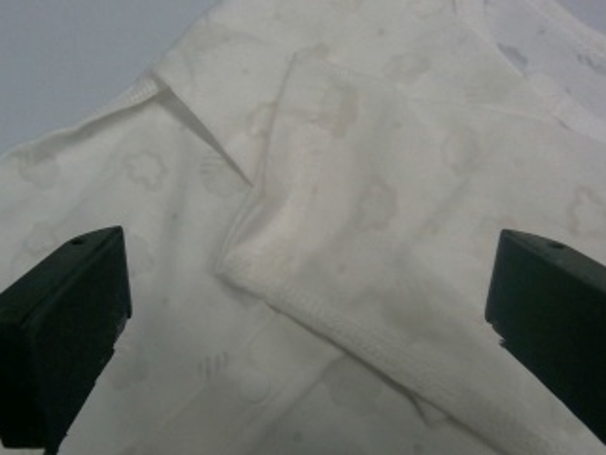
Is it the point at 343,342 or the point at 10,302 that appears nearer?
the point at 10,302

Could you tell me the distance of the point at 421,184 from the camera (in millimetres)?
139

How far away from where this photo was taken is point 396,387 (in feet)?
0.409

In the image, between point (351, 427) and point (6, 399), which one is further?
point (351, 427)

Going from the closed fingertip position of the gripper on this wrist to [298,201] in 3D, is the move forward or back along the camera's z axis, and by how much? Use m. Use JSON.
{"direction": "forward", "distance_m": 0.027}

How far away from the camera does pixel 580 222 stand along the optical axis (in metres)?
0.135

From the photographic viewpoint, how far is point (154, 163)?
0.489 feet

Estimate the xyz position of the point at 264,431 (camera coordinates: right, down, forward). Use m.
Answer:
(-0.011, 0.059, 0.119)

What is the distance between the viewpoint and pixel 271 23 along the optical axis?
15.8cm

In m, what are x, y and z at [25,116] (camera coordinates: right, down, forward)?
(-0.114, -0.046, 0.160)

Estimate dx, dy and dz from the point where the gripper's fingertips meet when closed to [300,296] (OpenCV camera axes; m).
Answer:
(-0.001, 0.015, 0.018)

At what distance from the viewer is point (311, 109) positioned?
14.9cm

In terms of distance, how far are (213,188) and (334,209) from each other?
43mm

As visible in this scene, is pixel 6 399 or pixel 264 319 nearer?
pixel 6 399

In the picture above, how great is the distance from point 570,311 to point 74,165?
0.513 feet

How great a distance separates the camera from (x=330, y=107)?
149 mm

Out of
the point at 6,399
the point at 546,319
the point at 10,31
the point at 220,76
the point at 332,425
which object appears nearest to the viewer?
the point at 6,399

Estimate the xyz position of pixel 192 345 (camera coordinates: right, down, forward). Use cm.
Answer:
(-3.5, 3.7, 12.6)

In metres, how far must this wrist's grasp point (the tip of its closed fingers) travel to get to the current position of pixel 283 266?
0.023

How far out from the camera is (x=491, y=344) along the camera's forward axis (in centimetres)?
12.3

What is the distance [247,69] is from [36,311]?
117 mm

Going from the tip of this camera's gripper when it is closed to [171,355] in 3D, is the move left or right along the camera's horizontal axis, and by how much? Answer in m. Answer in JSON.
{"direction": "left", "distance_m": 0.041}

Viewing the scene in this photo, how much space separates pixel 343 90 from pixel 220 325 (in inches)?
3.69

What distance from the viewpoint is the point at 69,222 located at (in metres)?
0.141

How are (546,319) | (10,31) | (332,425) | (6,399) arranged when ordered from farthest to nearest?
(10,31) → (332,425) → (546,319) → (6,399)
